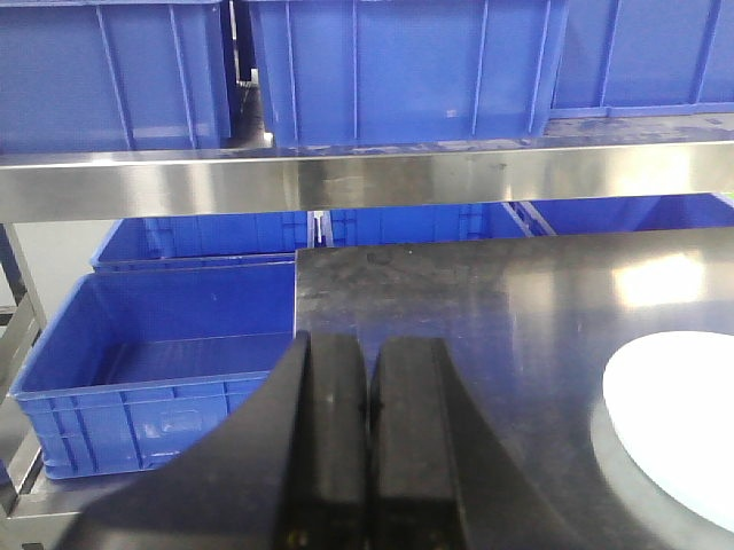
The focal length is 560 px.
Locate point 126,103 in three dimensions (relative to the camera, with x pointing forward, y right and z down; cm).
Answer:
(58.5, -23.1, -15.0)

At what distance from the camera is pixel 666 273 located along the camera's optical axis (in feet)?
1.83

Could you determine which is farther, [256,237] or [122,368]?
[256,237]

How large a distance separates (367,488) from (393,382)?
2.1 cm

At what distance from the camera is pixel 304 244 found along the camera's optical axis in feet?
4.79

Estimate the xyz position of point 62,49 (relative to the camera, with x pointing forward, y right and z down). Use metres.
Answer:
(0.555, -0.281, -0.194)

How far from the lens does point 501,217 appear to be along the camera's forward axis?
4.344ft

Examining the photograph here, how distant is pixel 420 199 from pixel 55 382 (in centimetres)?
67.8

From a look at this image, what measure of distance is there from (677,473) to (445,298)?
23.2 centimetres

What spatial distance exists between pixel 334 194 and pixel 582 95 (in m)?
0.37

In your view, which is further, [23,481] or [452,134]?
[23,481]

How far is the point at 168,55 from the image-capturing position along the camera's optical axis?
56.9cm

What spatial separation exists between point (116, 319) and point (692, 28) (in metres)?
1.08

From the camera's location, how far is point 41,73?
0.56 meters

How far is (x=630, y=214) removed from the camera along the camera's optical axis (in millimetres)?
1370

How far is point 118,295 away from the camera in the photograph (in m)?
1.12

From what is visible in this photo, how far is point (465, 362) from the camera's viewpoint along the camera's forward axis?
1.472 feet

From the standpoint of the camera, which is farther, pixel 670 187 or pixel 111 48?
pixel 670 187

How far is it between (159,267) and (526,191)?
0.76 metres

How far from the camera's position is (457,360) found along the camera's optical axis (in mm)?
452

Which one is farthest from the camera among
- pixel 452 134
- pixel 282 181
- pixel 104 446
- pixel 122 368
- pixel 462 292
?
pixel 122 368

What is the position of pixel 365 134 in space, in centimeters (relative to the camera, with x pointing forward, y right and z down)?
(63.1, 1.4, -12.9)

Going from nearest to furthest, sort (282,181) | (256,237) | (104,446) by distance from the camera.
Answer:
(282,181) → (104,446) → (256,237)
